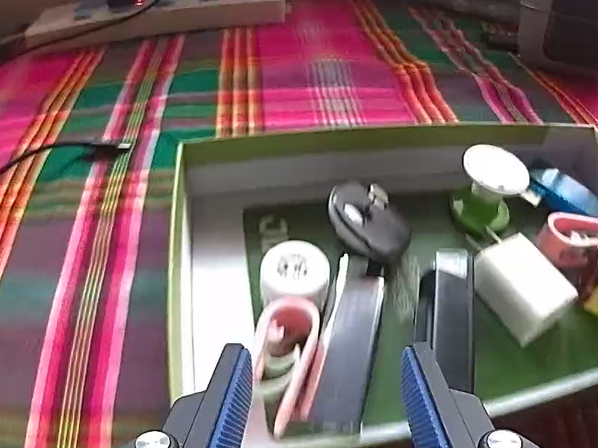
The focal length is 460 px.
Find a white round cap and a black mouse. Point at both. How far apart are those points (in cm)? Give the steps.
White round cap: at (295, 270), depth ≈ 17.7 cm
Black mouse: at (369, 221), depth ≈ 19.5 cm
Difference in the image plane ≈ 3.7 cm
Depth difference = 19.5 - 17.7 = 1.8 cm
Total distance = √(difference in the image plane² + depth difference²) = √(3.7² + 1.8²) = 4.1 cm
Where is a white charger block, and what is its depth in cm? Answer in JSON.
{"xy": [524, 287], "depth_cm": 17.5}
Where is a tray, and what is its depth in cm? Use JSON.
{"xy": [207, 158], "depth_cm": 21.1}
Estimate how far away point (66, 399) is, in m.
0.153
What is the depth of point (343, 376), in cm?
15.8
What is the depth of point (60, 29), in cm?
34.3
